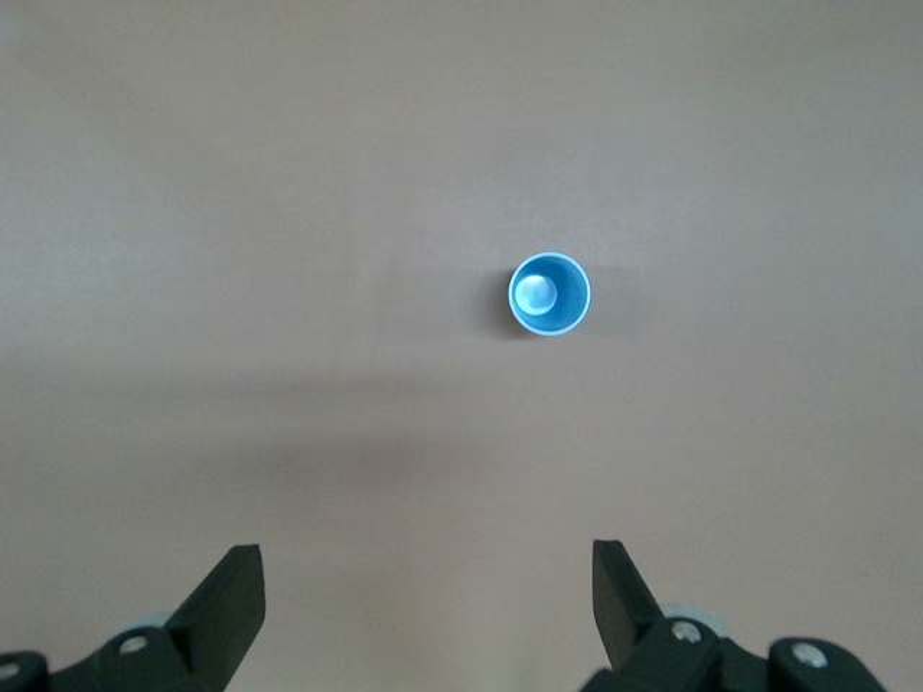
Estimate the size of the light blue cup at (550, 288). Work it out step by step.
Actual size ≈ 8.6 cm
Edges: (550, 253), (550, 335)
Apparent size = 335 - 253 = 82 px
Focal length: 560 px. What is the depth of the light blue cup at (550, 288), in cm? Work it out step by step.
Depth = focal length * actual size / apparent size = 560 * 8.6 / 82 = 58.7 cm
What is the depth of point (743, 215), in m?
0.623
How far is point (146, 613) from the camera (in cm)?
67.2
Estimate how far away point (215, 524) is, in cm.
66.2
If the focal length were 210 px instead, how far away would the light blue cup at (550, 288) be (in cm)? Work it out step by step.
Depth = focal length * actual size / apparent size = 210 * 8.6 / 82 = 22.0 cm
